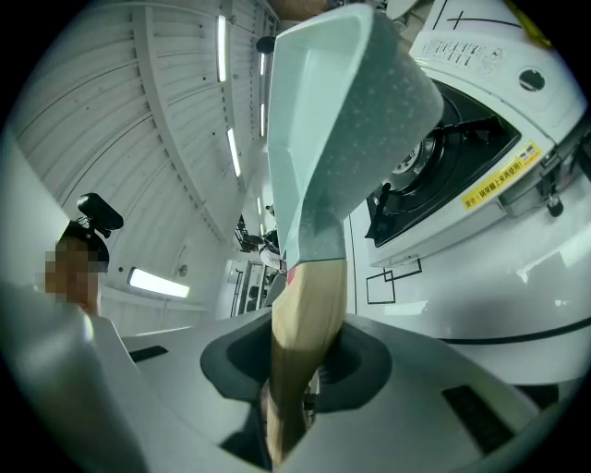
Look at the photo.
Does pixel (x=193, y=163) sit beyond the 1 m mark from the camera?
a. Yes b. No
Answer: a
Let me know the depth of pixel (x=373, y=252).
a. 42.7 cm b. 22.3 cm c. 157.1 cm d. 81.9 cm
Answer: b
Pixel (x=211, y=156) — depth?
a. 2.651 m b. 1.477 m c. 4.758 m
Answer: a
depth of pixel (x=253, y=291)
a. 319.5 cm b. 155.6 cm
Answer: a
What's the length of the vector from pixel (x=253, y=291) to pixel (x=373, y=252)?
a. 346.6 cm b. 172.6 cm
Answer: a
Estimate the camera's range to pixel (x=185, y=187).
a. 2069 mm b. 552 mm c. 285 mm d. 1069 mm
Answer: a
